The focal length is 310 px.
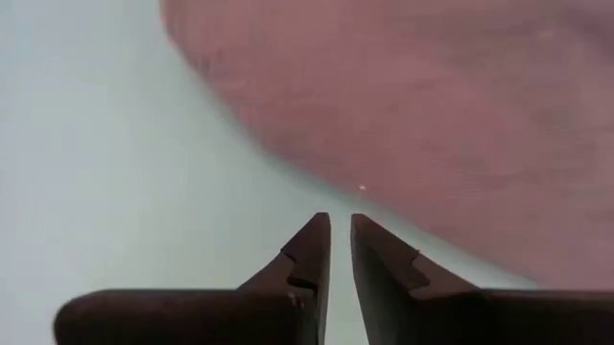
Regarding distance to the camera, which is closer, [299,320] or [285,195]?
[299,320]

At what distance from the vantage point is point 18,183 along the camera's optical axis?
20.9 cm

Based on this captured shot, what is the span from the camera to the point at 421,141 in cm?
18.7

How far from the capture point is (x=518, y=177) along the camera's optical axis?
7.19 inches

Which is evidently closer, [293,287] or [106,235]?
[293,287]

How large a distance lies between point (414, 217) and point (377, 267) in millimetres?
119

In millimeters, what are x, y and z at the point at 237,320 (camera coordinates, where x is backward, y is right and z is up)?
(-34, -8, -16)

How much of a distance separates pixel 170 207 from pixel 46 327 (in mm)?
114

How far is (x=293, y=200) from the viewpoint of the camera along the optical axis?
0.638ft

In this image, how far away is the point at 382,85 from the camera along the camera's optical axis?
0.19 m

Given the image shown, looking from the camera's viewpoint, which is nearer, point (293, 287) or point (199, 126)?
point (293, 287)

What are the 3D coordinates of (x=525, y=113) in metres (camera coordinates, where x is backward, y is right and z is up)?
(-0.185, 0.130, 0.036)

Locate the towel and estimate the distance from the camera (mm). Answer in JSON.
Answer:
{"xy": [433, 105], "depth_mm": 188}

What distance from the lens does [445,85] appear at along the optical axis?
18.9 centimetres

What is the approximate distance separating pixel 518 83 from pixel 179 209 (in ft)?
0.74

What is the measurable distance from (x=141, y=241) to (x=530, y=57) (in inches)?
10.60

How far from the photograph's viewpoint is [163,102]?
205mm

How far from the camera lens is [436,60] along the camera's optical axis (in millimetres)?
190
